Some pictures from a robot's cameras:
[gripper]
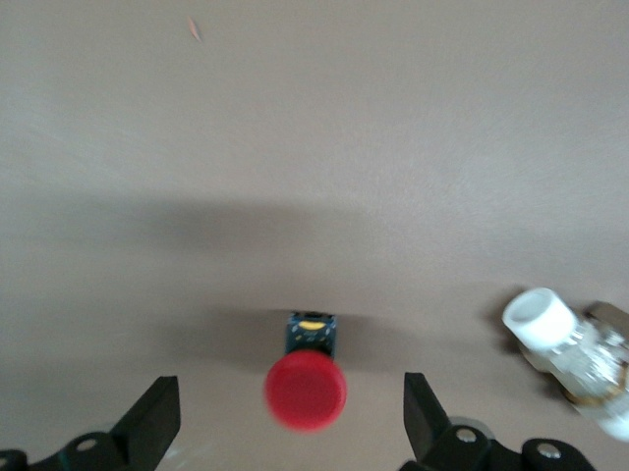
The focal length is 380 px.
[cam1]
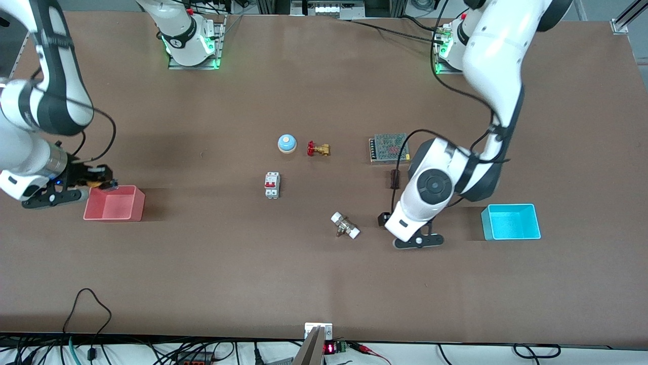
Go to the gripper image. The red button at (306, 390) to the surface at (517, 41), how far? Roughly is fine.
Approximately 236 millimetres.
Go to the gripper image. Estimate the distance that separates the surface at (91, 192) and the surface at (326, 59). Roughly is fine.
Somewhere around 172 millimetres.
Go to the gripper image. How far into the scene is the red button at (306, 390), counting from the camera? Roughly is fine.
Roughly 177 millimetres from the viewpoint.
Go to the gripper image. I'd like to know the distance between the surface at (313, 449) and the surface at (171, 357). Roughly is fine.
About 116 millimetres apart.
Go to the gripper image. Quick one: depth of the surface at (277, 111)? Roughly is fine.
Close to 237 millimetres.
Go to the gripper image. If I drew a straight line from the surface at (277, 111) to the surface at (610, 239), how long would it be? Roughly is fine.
approx 228 millimetres
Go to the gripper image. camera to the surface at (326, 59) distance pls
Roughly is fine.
233 millimetres, roughly.
